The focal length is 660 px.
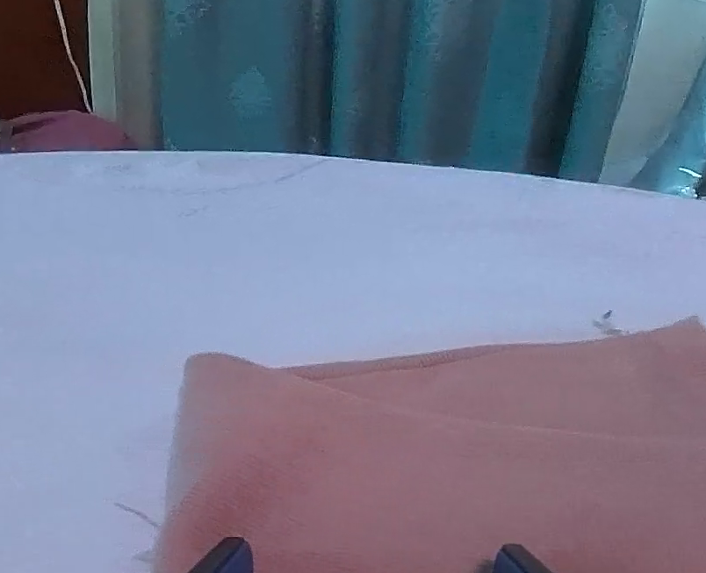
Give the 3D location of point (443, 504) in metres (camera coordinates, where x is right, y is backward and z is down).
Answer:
(0.025, -0.168, 0.058)

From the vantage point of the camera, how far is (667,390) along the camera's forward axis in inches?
8.68

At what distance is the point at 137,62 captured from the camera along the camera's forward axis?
46.34 inches

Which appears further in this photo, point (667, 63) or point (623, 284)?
point (667, 63)

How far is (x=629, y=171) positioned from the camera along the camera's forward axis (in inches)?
47.83

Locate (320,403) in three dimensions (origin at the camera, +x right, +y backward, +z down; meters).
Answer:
(-0.010, -0.199, 0.036)

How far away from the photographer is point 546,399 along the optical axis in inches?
8.32

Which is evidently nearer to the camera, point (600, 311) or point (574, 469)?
point (574, 469)

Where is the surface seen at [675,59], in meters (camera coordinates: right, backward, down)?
(0.618, -1.126, -0.473)

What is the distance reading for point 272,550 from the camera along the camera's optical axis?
6.03 inches

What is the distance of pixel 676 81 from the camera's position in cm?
114.5

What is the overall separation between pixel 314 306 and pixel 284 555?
0.387 ft

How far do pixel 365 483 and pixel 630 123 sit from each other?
120.6 centimetres

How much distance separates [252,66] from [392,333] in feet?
3.200

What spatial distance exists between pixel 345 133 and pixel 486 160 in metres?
0.260

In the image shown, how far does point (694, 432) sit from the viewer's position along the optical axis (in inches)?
7.94

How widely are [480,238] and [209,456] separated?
189mm

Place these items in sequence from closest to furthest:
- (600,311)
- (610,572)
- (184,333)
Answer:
(610,572) < (184,333) < (600,311)

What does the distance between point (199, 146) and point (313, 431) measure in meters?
1.077

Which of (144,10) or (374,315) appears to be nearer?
(374,315)

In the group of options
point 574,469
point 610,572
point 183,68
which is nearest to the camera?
point 610,572

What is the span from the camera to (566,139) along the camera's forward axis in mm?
1125

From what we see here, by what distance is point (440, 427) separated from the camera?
0.195 m
